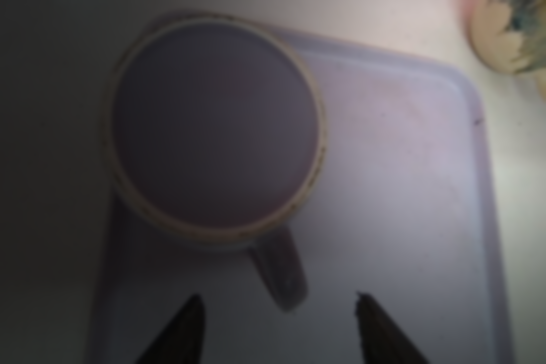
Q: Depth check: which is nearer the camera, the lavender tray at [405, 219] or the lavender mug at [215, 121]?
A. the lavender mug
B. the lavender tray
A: A
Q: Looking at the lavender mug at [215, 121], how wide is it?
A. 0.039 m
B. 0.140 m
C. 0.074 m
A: C
